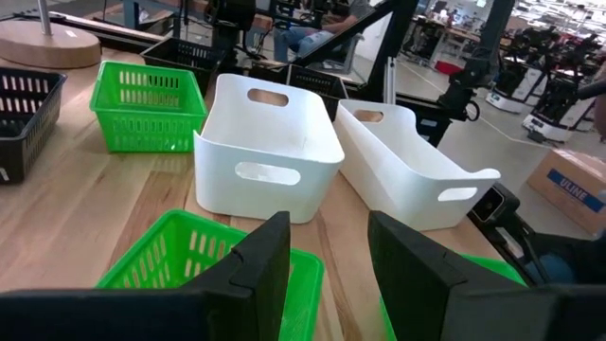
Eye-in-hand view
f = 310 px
> need width of the white basket near (270, 155)
Report lengths in mm.
125 millimeters
> Which is farther out, the black basket near (30, 88) or the white basket near (270, 155)?
the black basket
